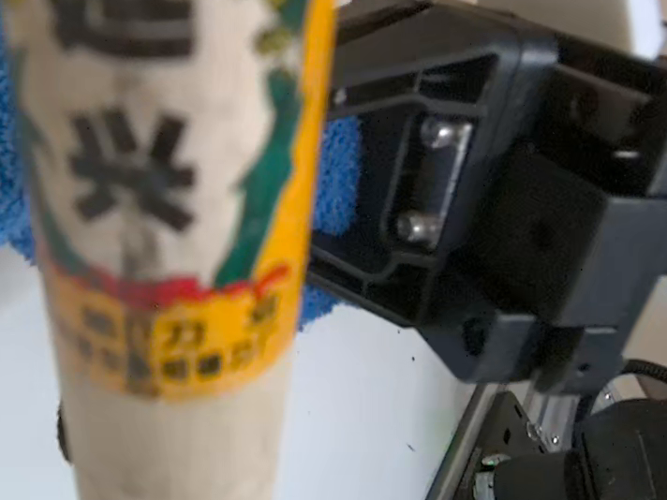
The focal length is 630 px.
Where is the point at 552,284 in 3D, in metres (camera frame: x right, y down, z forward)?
(0.044, 0.006, 0.149)

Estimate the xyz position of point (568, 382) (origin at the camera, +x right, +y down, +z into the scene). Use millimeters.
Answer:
(49, 27, 159)

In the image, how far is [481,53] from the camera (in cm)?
13.6

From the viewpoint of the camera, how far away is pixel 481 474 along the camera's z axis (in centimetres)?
47.9

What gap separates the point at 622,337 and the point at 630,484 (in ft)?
0.995

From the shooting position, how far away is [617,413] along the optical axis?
44.4 cm

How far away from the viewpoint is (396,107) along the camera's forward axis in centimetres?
14.1

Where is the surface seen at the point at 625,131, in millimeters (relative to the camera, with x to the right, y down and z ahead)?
(55, -23, 142)

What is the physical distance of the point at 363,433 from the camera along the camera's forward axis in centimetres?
41.4

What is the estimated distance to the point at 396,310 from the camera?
16.1 centimetres

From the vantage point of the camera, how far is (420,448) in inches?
17.93

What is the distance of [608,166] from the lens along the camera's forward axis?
0.146 m

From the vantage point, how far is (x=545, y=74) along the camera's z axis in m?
0.144

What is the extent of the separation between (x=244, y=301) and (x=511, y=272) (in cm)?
11.7
